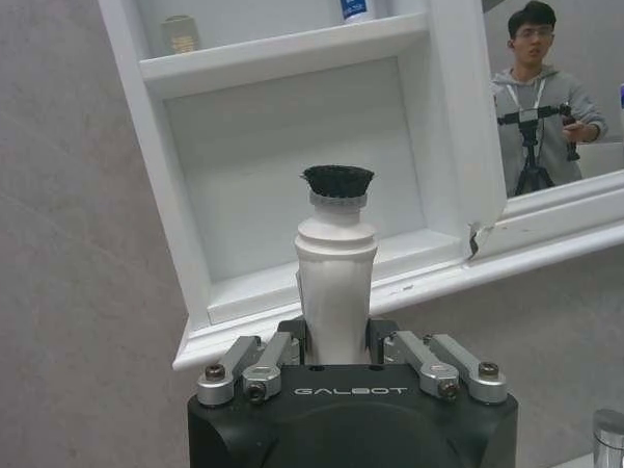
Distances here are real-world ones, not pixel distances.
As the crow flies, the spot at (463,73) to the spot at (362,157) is 15 cm.
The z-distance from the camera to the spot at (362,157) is 49 cm.
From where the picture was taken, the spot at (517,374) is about 56 cm away.
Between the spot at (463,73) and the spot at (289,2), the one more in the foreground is the spot at (463,73).
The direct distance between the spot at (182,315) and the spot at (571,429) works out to 58 cm.
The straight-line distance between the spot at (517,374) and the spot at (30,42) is 71 cm.
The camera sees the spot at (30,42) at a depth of 42 cm.
